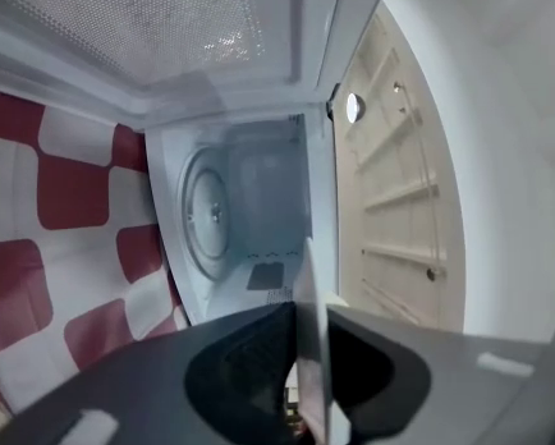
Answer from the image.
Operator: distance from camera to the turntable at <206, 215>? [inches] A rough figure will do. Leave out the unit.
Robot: 13
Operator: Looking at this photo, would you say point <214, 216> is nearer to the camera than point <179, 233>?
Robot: No.
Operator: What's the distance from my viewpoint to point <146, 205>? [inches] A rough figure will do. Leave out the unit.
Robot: 10
